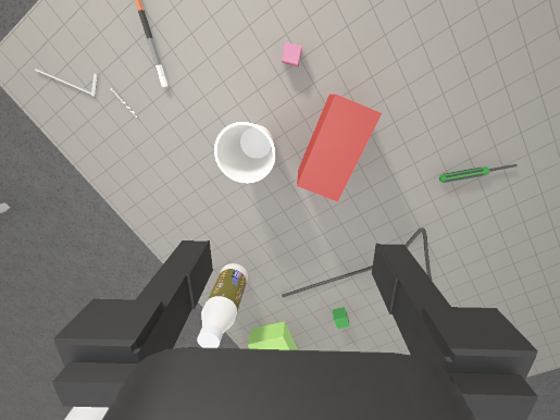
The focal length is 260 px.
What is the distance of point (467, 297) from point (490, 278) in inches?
2.05

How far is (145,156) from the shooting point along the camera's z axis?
0.398 m

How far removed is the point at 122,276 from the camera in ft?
4.478

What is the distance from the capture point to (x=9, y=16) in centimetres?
90.4

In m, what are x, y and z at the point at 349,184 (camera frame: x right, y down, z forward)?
(0.107, -0.042, 0.387)

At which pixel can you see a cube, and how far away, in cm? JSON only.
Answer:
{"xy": [291, 54], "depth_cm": 30.3}

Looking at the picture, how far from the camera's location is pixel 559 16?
27.7cm

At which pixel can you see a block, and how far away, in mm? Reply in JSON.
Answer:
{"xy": [336, 146], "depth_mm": 288}

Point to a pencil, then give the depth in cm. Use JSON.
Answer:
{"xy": [145, 25], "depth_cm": 31.6}

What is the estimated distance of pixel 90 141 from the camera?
397 millimetres

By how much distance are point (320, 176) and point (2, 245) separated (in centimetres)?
179.1

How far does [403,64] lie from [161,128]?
1.139 feet

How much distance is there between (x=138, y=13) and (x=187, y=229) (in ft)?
1.017

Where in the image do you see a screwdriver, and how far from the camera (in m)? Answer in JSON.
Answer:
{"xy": [470, 173], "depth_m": 0.352}

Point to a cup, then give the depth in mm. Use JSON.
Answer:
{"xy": [245, 151], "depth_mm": 376}

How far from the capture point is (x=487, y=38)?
11.54 inches

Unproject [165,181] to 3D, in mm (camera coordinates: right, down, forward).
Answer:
(-181, -49, 413)

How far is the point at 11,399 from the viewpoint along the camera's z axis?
1911 millimetres

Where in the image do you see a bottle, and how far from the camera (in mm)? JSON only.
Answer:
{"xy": [222, 305], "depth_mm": 382}

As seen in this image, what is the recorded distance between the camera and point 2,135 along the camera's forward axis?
1.099 meters
